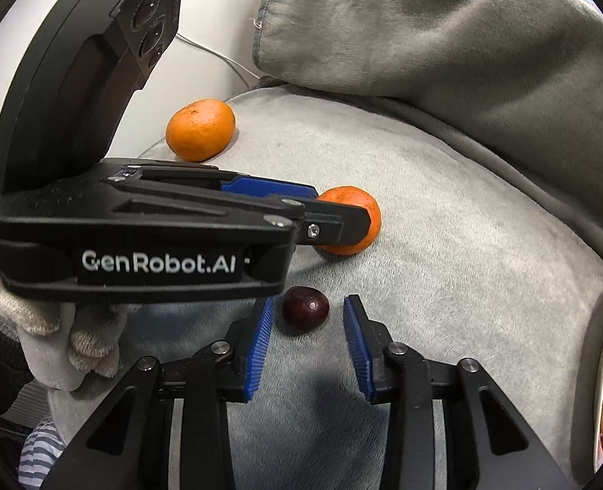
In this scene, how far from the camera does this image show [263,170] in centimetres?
19.7

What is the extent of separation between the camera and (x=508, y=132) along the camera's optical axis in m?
0.137

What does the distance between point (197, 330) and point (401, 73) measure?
0.814 feet

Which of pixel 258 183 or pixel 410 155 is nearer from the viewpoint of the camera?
pixel 258 183

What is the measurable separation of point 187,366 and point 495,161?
0.256 metres

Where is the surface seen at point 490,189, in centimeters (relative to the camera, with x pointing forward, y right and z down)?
(15.3, 15.0, -4.3)

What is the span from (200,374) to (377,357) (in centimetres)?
5.6

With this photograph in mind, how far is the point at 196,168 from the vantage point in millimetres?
112

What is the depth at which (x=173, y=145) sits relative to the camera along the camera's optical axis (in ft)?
0.670

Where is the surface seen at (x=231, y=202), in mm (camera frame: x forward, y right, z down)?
(68, -20, -12)

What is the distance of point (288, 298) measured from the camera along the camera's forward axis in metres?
0.120

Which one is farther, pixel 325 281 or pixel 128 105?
pixel 128 105

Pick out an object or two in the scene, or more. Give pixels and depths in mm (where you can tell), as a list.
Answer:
- dark red plum [306, 311]: 114 mm
- white cable [218, 57]

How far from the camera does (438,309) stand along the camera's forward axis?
11.5 cm

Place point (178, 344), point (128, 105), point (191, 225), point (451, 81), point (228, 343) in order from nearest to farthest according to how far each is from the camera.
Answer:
point (191, 225)
point (228, 343)
point (178, 344)
point (451, 81)
point (128, 105)

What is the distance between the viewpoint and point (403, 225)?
14.8 cm

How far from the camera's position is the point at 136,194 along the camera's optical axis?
4.7cm

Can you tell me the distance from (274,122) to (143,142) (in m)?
0.182
